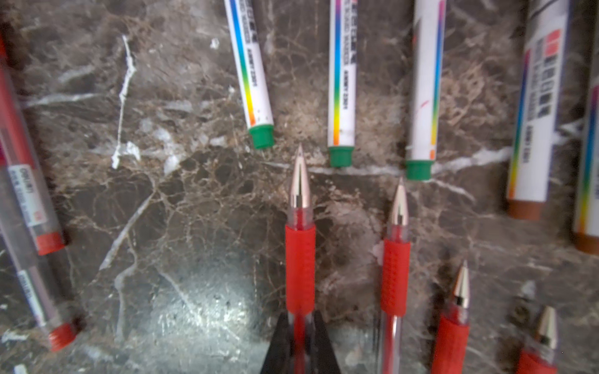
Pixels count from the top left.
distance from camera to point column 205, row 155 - 10 cm
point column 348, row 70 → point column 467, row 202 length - 7 cm
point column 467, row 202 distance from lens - 9 cm
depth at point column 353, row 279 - 10 cm
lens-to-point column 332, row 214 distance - 10 cm
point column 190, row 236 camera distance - 10 cm
